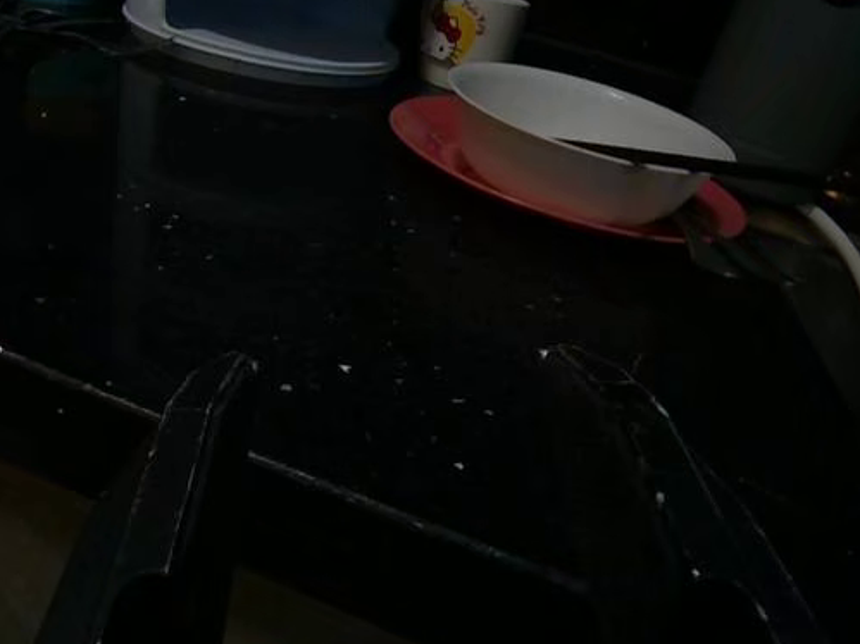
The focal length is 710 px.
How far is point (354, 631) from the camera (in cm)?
24.1
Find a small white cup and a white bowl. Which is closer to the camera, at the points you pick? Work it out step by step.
Small white cup: at (467, 21), depth ≈ 58.6 cm
White bowl: at (517, 107), depth ≈ 47.1 cm
Comparison: 47.1 < 58.6
Answer: white bowl
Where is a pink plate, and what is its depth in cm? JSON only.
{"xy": [426, 123], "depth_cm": 46.0}
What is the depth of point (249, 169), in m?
0.368
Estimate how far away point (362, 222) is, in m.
0.335
